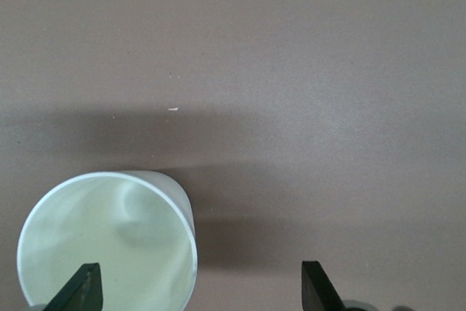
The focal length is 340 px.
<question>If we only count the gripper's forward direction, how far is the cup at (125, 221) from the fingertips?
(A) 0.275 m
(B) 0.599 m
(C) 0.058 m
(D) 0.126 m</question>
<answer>(C)</answer>
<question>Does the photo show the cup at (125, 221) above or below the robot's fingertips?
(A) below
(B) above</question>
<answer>(B)</answer>
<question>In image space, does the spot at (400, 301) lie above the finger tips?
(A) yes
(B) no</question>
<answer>(B)</answer>
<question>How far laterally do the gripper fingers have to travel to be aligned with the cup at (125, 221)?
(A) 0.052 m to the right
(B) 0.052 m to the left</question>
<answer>(B)</answer>
